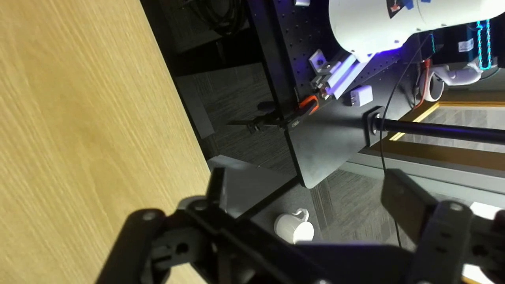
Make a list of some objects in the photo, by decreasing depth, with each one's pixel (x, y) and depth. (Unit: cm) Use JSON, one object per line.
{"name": "black metal pole", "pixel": [252, 211], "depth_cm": 79.5}
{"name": "white mug", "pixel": [292, 229], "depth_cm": 76.2}
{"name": "metal bracket", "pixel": [371, 132], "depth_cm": 73.1}
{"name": "white power adapter", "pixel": [360, 96], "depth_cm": 66.4}
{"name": "black orange clamp", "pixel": [311, 104], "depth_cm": 57.1}
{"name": "black metal pole", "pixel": [475, 134], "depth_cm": 56.5}
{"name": "metal bracket", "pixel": [333, 78], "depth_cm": 55.1}
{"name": "white cylindrical container", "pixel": [362, 28], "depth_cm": 49.6}

